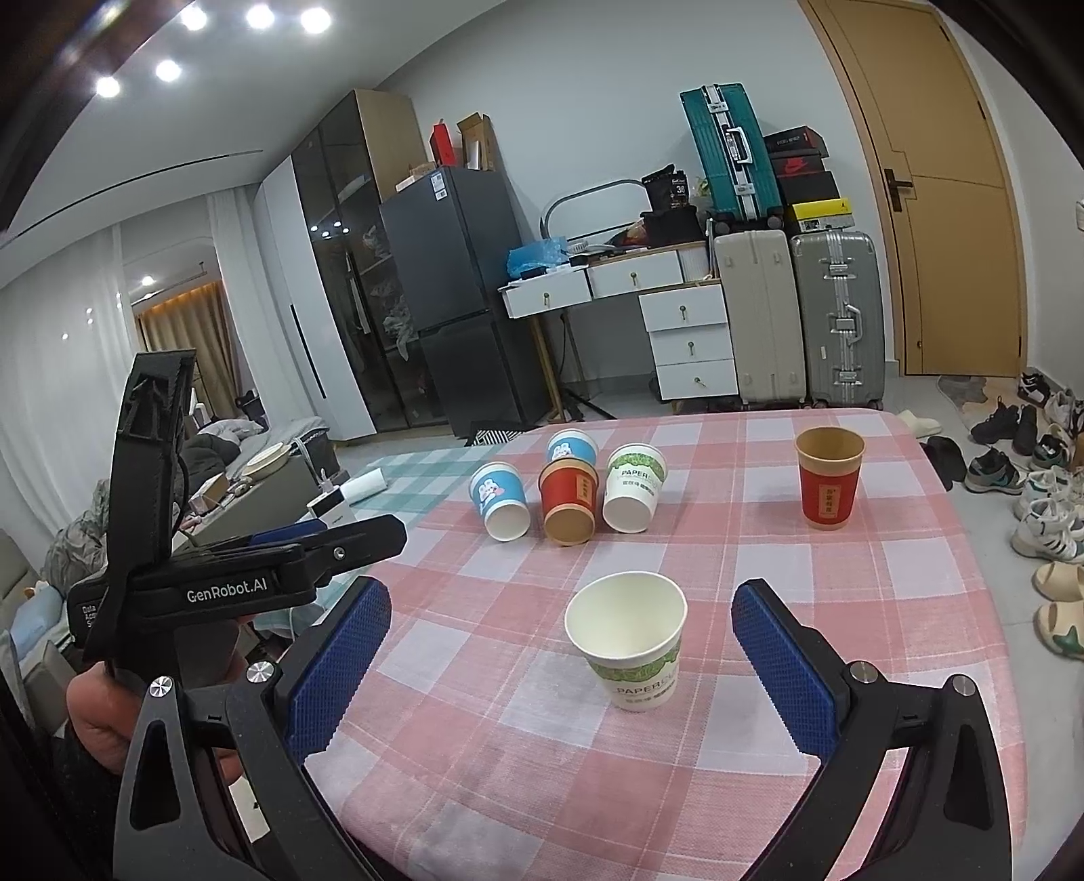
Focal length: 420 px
Input: Camera-to-white-and-green cup at (637,466) range? A rough figure will do. Spell it out.
Output: Forty-five centimetres.
Input: What's the depth of the red cup at (826,497) in this frame? A rough figure will do. Spell it out.
Output: Thirty-three centimetres.
Input: Is the blue cup at (498,497) more than 3 centimetres wide, edge to edge? Write 1 for yes and 0 for no.
Output: 1
Input: Jaw opening for the white-and-green cup at (637,466)? A rough figure will do. Spell it out.
Output: Six centimetres.
Input: what depth is the white-green cup at (627,622) at
A rough figure will do. Spell it out.
Output: Twenty-seven centimetres.
Input: how long is the thing, the blue cup at (498,497)
A rough figure will do. Spell it out.
Output: Ten centimetres.
